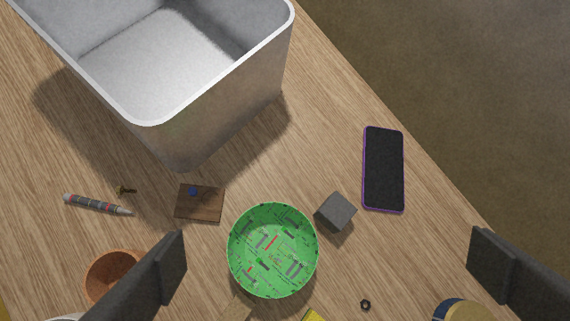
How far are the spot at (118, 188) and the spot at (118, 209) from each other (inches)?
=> 1.1 inches
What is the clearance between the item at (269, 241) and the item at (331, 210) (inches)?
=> 0.9 inches
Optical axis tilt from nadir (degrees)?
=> 20 degrees
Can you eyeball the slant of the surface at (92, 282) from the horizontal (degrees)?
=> 90 degrees
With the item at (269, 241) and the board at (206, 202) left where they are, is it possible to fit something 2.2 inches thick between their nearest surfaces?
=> no
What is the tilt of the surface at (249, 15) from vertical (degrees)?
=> 0 degrees
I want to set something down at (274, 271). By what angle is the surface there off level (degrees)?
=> 1 degree
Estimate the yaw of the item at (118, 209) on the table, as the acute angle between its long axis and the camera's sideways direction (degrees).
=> 13 degrees
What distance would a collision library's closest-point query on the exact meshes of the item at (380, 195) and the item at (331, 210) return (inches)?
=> 1.0 inches
